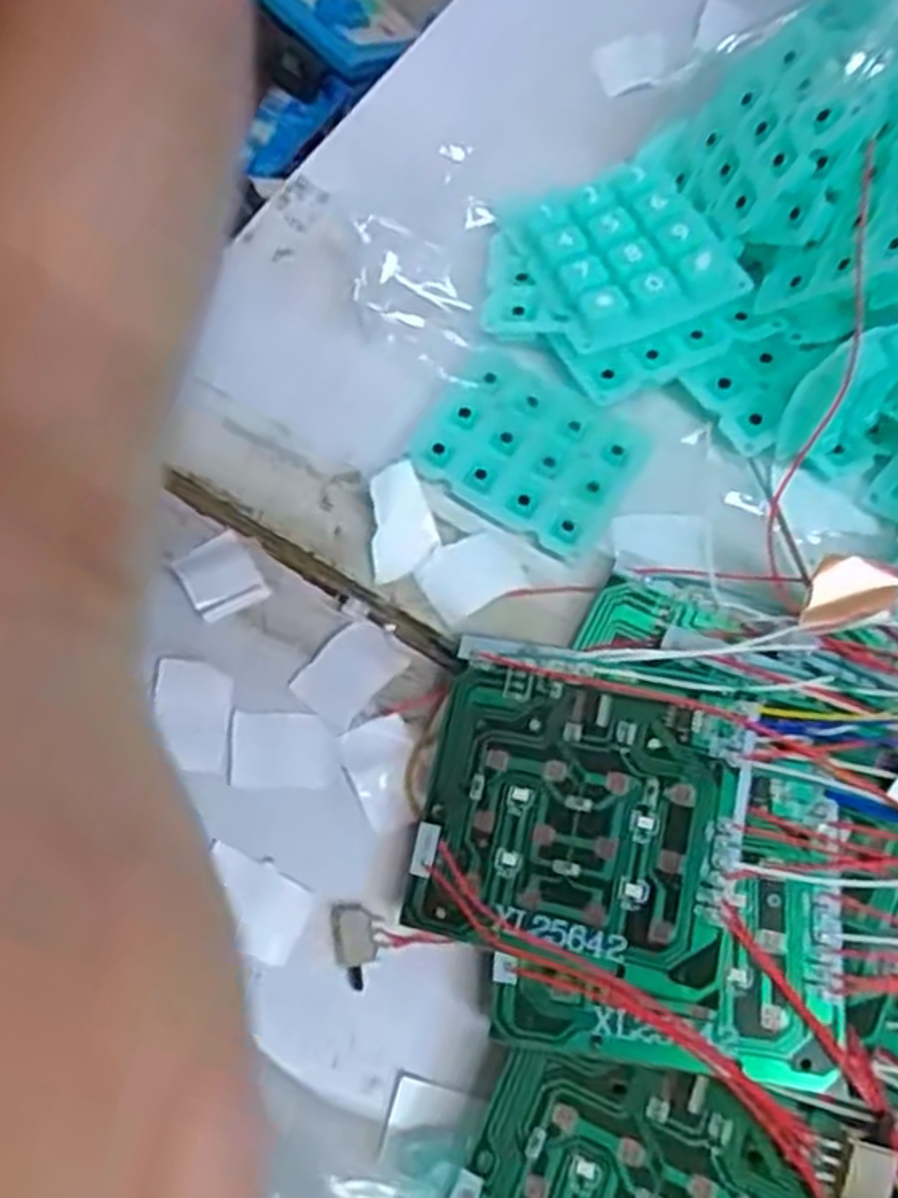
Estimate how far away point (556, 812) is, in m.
0.23
